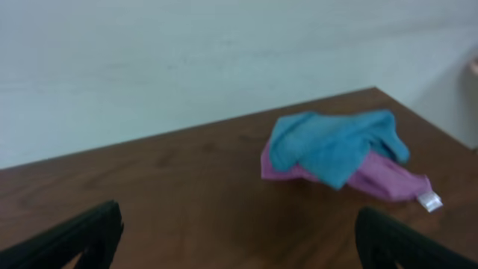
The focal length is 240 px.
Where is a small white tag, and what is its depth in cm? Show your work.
Pixel: (429, 199)
Edges: (423, 193), (438, 208)
Span in the image = sqrt((438 - 423)^2 + (208 - 193)^2) = 21 px
Physical span ≈ 3.0 cm
Depth = focal length * physical span / span in the image = 240 * 3.0 / 21 = 34.3 cm
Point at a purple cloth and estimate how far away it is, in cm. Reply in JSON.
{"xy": [381, 178], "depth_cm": 35.3}
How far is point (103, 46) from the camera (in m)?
0.427
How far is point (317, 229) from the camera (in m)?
0.337
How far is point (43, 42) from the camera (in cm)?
40.1
